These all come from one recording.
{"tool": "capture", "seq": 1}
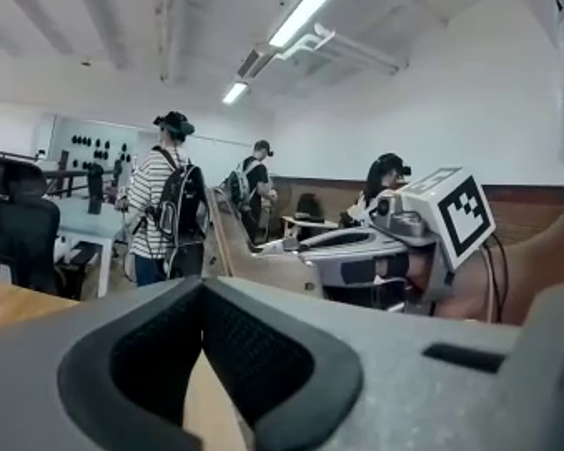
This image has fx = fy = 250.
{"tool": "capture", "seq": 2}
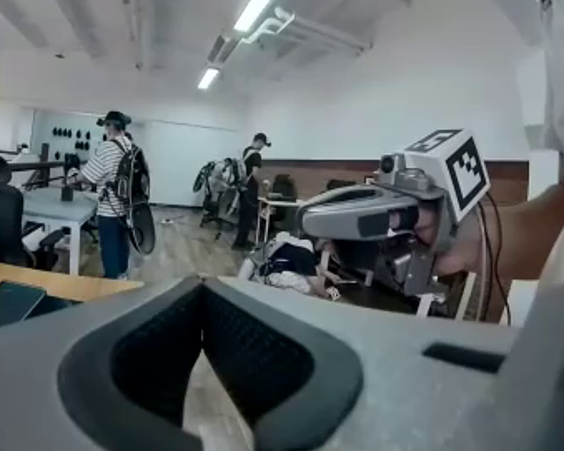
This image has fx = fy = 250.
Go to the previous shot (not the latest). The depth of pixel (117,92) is 413 cm.
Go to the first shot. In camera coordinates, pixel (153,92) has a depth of 448 cm.
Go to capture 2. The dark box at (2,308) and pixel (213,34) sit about 455 cm from each other.
